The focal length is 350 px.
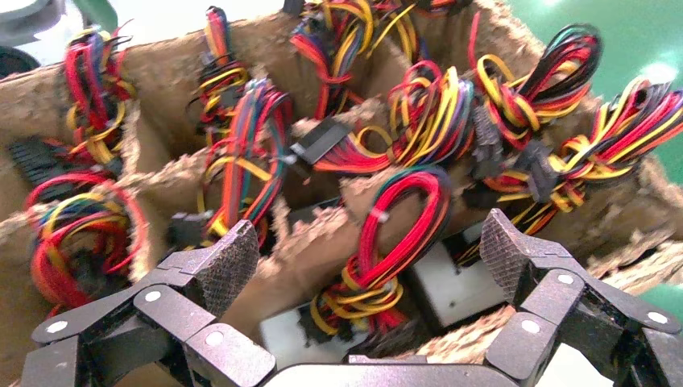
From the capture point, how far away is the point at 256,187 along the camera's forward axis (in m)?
0.230

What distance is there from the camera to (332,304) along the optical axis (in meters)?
0.224

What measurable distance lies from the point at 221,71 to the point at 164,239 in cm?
12.0

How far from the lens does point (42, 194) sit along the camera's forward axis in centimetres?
24.8

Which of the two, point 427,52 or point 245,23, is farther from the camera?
point 427,52

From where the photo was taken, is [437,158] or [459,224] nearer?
[437,158]

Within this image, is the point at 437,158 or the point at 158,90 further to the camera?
the point at 158,90

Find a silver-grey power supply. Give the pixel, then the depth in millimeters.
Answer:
[458,286], 273 millimeters

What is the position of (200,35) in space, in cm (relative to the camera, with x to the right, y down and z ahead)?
(-10.7, -12.0, 26.0)

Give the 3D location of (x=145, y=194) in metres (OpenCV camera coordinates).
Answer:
(-0.129, -0.002, 0.226)

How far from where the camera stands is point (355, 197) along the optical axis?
0.752 feet

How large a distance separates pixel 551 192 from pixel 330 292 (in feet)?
0.467

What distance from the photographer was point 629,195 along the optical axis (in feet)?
0.634

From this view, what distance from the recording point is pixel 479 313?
27.1cm

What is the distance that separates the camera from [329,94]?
280mm

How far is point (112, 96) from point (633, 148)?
0.318 meters

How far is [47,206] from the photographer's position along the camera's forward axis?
20.4 cm

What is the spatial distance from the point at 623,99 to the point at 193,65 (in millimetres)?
285
